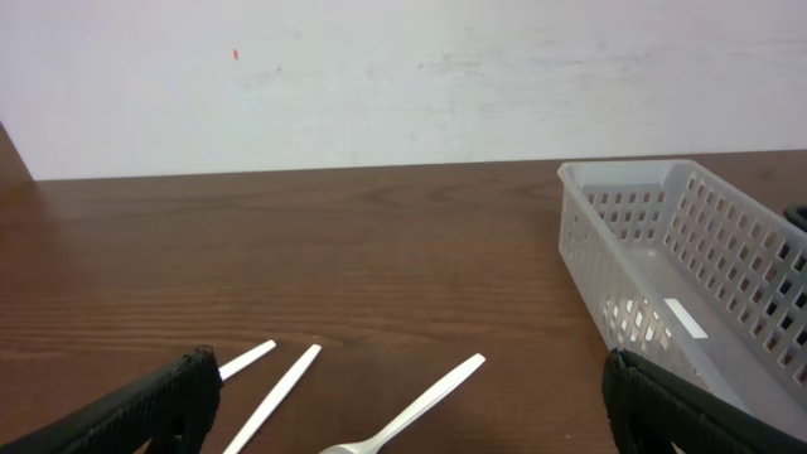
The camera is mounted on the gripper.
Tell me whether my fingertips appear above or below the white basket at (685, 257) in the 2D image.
below
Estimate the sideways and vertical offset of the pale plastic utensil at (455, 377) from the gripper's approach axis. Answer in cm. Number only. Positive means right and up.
3.5, -15.2
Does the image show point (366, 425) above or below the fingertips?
below
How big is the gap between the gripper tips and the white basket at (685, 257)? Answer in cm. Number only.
37.6
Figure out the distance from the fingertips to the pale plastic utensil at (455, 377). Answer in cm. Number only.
21.2
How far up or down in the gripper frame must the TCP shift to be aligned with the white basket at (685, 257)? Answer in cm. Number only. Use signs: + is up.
-11.6
